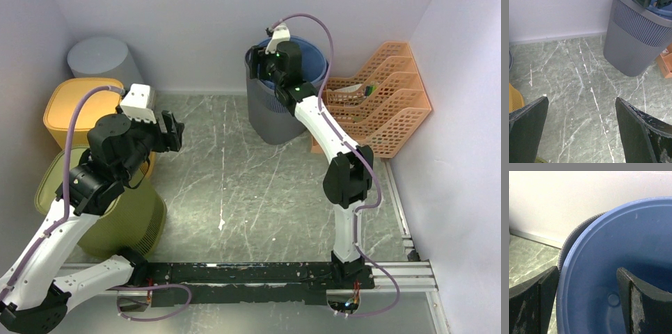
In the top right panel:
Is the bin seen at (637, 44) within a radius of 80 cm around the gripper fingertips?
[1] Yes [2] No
[1]
